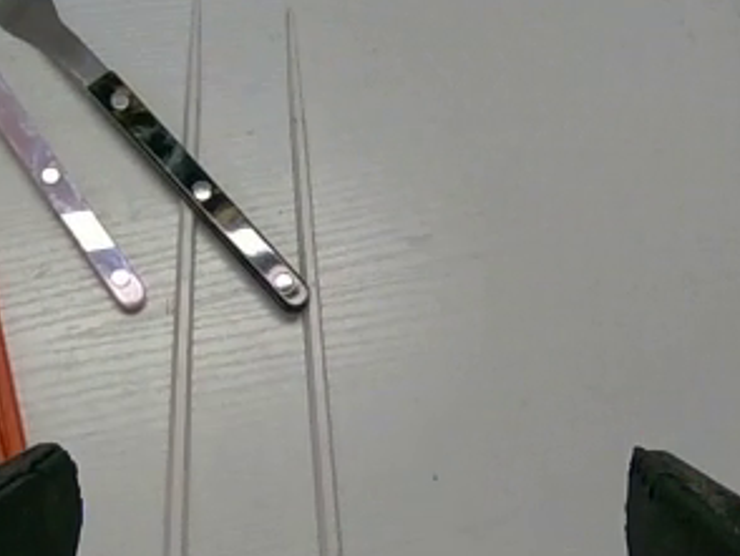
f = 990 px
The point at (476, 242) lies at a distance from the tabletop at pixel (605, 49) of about 112 mm.
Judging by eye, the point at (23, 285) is 366 mm from the camera.
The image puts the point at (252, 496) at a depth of 365 mm.
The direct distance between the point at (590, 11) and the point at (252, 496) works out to 260 mm.
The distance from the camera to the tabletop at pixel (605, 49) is 446 mm.
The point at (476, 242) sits 410 mm from the camera.
